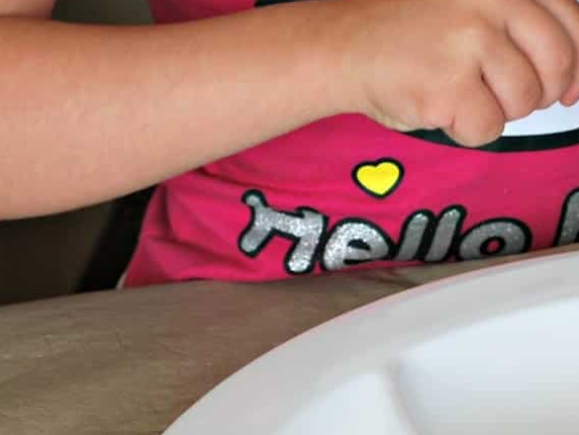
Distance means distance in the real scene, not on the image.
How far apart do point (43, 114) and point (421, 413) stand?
249mm

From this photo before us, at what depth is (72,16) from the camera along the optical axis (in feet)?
6.23

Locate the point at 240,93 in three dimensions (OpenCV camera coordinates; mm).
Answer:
(-22, -57, 777)

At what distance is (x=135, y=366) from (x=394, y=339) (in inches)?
5.0

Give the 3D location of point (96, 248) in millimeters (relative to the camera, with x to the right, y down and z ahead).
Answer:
(-241, 40, 2124)

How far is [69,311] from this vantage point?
82 cm

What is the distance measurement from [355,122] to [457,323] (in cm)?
25

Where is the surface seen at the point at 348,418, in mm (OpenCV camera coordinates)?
(23, 80, 663)

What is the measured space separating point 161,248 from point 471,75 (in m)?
0.36

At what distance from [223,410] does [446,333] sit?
109 millimetres

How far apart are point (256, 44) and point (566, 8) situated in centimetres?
15

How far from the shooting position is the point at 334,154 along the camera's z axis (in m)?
0.95

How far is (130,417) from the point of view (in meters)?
0.72

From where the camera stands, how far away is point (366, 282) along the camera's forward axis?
2.71ft

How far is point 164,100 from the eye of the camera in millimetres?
792

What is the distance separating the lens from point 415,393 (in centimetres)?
69

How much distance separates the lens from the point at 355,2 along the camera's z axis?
2.49 ft

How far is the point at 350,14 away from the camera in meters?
0.75
